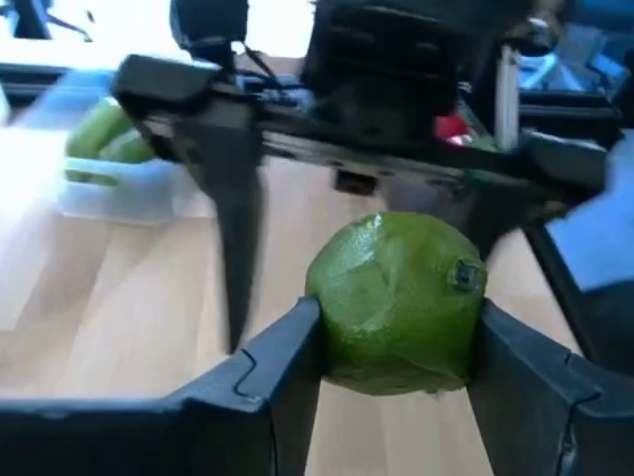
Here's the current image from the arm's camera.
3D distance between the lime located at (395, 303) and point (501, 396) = 27 mm.
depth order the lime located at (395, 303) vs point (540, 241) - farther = Point (540, 241).
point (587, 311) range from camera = 383 mm.
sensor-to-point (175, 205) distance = 433 mm.
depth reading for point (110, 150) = 400 mm.
